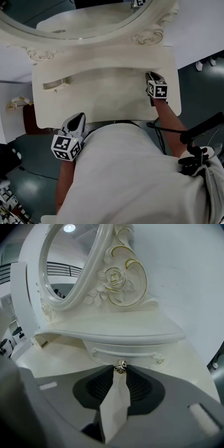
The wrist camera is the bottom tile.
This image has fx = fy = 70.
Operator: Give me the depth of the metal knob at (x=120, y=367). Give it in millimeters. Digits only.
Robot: 100
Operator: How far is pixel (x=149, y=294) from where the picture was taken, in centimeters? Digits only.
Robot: 15.8
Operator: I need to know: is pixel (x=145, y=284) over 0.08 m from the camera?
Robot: Yep.
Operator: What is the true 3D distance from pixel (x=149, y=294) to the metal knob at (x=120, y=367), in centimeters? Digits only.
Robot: 20.8
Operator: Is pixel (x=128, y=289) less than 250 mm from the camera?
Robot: Yep.
